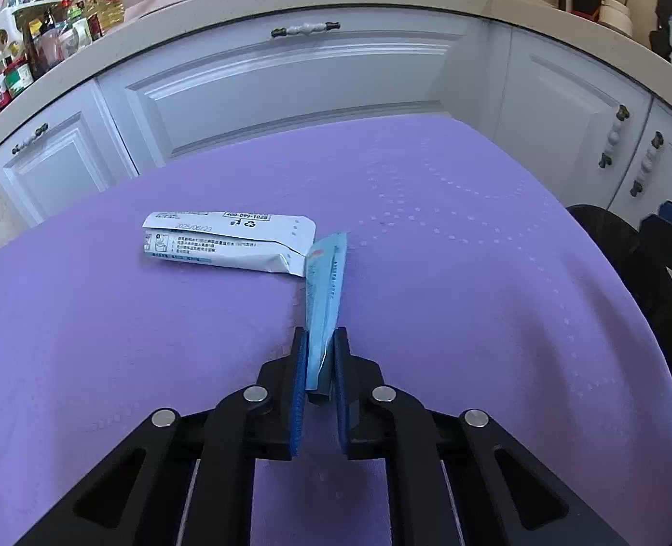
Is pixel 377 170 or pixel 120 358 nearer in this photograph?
pixel 120 358

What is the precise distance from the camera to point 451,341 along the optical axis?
0.409 ft

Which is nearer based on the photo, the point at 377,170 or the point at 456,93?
the point at 377,170

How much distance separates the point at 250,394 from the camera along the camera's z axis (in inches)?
3.01

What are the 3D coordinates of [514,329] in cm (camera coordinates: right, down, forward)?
(8.7, 2.8, 12.4)

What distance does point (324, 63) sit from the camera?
0.44 m

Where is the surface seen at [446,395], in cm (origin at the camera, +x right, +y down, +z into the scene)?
(4.6, 5.1, 11.0)

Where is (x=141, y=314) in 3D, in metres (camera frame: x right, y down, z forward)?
(-0.110, 0.024, 0.142)

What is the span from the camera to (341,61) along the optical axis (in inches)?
17.58

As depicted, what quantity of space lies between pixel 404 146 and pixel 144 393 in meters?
0.25

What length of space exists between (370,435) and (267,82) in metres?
0.55

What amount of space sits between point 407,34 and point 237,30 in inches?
12.31

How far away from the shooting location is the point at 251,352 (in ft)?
0.42

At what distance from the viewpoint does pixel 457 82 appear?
0.52 metres

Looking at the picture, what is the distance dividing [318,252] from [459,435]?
0.352ft

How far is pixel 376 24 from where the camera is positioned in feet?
1.29

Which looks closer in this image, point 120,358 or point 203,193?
point 120,358

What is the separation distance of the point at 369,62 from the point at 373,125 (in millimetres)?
329

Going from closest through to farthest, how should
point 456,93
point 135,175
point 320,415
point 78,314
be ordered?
point 320,415, point 78,314, point 135,175, point 456,93

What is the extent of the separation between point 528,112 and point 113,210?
27.44 inches

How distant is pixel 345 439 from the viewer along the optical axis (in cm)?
6.8

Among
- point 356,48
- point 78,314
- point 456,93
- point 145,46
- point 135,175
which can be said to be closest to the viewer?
point 78,314

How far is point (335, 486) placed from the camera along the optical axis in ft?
0.30
